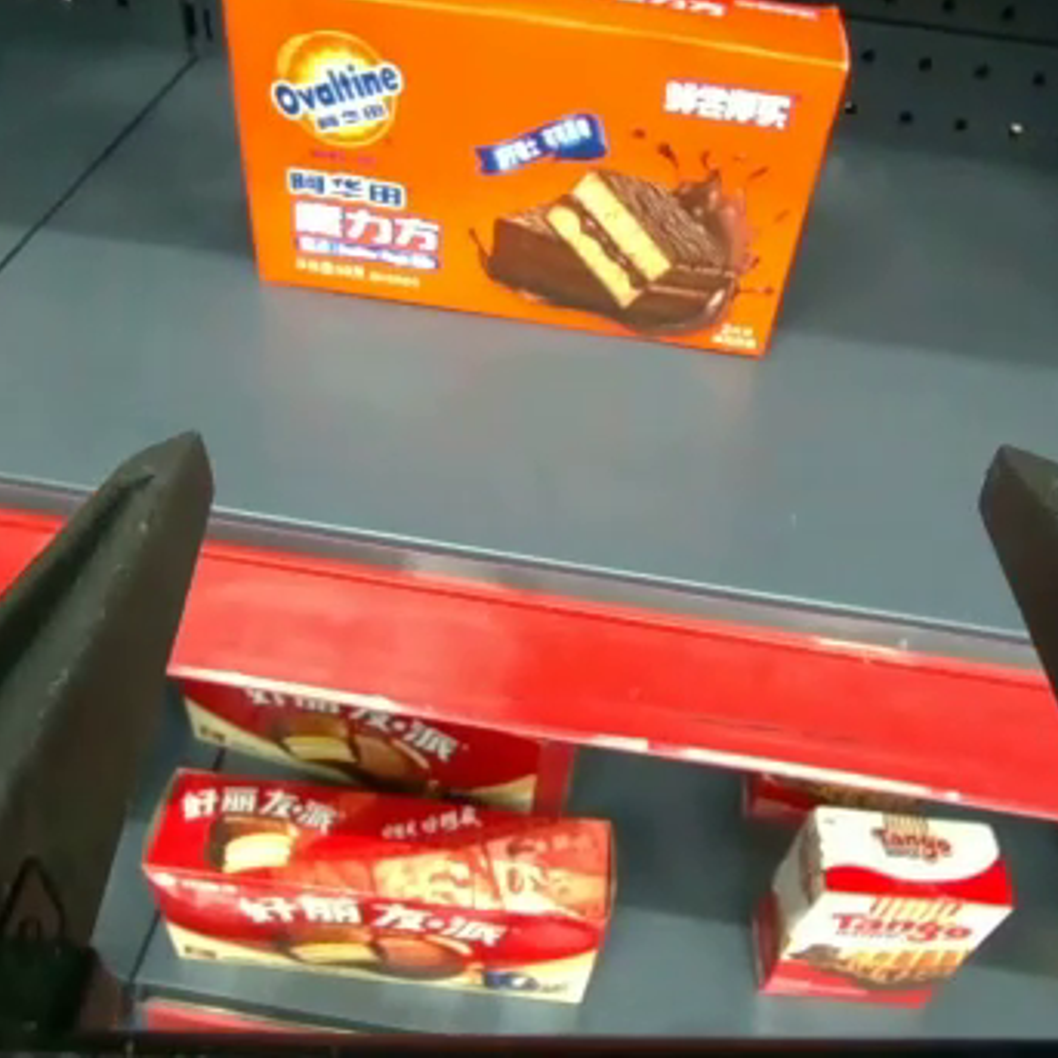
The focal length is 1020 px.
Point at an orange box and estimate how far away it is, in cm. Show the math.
Position in the image: (532, 134)
Endpoints: (235, 92), (814, 182)
Apparent size = √((814 - 235)² + (182 - 92)²) = 586 px
Real size ≈ 17.0 cm
Distance from the camera = focal length × real size / apparent size = 1020 × 17.0 / 586 = 29.6 cm
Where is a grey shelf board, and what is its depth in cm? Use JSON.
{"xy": [532, 451], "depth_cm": 30.2}
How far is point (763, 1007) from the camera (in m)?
0.585
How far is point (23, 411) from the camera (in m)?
0.295
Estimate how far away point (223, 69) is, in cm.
45.9
